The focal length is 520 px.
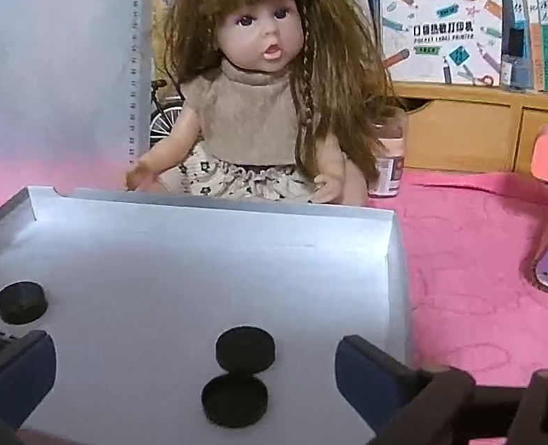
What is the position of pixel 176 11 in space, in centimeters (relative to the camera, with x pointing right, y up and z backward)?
(-7.3, 16.7, -38.4)

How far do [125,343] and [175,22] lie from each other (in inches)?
9.98

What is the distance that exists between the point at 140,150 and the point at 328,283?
0.210 m

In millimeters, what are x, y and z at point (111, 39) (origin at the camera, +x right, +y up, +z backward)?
(-142, 165, -434)

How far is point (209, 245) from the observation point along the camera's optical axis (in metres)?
0.384

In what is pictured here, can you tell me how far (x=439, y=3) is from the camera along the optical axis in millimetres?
436

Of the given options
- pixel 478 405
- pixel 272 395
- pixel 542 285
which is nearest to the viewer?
pixel 478 405

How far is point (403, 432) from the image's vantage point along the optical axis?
72mm

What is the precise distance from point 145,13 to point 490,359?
382 mm

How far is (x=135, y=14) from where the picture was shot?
0.426m

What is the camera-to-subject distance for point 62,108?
455 mm

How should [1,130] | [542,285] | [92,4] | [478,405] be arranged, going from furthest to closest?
[1,130], [92,4], [542,285], [478,405]

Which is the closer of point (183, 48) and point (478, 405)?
point (478, 405)

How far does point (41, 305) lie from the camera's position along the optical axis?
0.311m

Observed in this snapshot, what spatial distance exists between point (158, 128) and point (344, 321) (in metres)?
0.248

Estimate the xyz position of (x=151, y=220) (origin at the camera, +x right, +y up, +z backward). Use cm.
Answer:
(-9.5, 0.2, -39.7)

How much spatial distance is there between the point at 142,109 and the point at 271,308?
222 mm

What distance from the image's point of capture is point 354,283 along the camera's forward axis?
349 mm

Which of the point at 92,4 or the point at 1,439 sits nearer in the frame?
the point at 1,439

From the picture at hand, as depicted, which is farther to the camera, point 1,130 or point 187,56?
point 1,130

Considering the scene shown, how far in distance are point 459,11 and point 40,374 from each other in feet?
1.507

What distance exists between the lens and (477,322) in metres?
0.316

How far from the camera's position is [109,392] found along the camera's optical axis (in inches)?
10.29
